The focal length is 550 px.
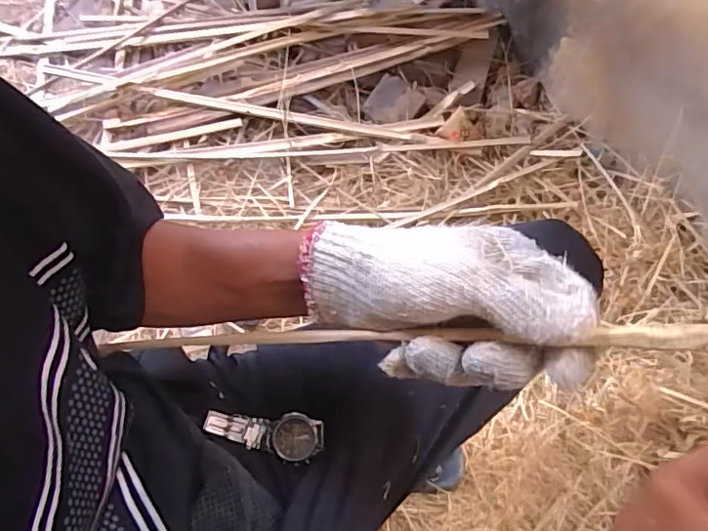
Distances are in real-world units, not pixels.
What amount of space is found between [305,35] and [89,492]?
1.025m

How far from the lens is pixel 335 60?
111.3cm

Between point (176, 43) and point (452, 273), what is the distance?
1.079 metres

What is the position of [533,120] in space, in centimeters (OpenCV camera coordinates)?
(36.2, -29.2, 110.9)

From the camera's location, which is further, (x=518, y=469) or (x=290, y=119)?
(x=290, y=119)

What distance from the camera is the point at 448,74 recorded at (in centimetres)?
115.6

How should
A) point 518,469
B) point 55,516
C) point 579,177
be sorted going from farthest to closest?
point 579,177
point 518,469
point 55,516

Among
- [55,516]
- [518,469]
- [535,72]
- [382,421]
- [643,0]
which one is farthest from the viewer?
[535,72]

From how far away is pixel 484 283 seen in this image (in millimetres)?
246

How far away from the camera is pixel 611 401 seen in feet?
2.539

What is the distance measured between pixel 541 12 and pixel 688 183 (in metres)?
0.455

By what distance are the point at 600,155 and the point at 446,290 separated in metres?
0.910

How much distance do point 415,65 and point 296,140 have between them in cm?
30.5

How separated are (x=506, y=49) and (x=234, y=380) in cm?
101.5

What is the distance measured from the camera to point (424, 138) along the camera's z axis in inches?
41.34

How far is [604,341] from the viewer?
0.238 metres

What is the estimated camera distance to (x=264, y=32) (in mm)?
1120

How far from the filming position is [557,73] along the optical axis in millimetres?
1119

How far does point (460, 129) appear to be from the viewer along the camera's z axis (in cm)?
106.1

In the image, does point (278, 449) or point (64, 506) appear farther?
point (278, 449)

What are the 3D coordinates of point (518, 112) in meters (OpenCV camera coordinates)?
(0.336, -0.313, 1.126)

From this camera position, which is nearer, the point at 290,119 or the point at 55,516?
the point at 55,516

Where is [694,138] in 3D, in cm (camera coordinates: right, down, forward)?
(53.4, -20.0, 86.4)
